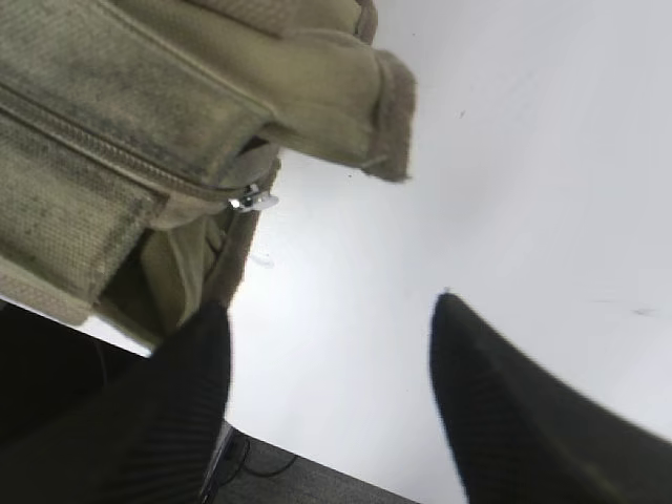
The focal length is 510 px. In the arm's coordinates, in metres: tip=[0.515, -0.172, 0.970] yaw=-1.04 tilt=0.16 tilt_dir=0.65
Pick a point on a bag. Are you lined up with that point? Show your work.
Bag: at (150, 112)
Where the gripper would land: (333, 188)
Error right in the image ≈ -0.035 m
Error up in the image ≈ 0.052 m
Image right, in the arm's axes = (cos(yaw), sin(yaw)) = (cos(-1.04), sin(-1.04)) = (0.506, -0.862)
Image up, in the arm's axes = (-sin(yaw), cos(yaw)) = (0.862, 0.506)
Move = error right * image right + error up * image up = -0.035 * (0.506, -0.862) + 0.052 * (0.862, 0.506) = (0.027, 0.056) m
Goal = tip + move = (0.515, -0.172) + (0.027, 0.056) = (0.542, -0.116) m
Distance to move = sqrt(0.027^2 + 0.056^2) = 0.062 m
Lined up (within 0.02 m)? 0.062 >= 0.02, so no
